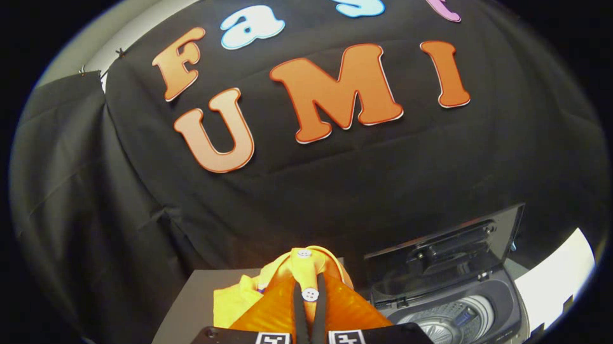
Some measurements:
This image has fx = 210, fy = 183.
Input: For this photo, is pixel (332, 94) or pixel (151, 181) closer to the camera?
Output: pixel (332, 94)
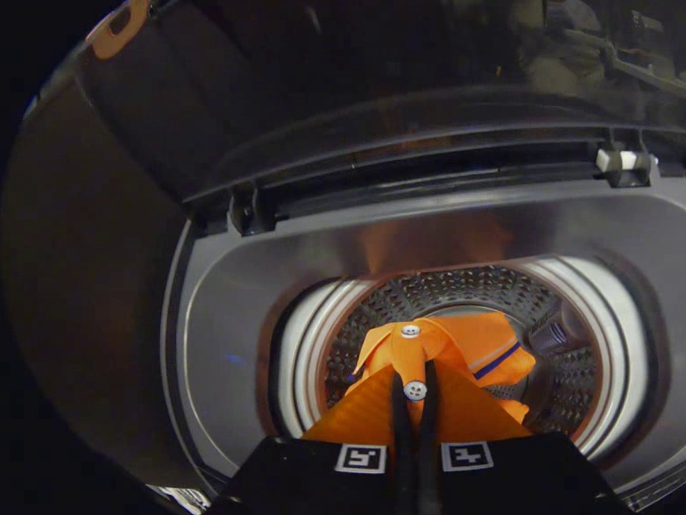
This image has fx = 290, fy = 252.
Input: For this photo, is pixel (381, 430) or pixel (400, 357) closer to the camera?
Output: pixel (381, 430)
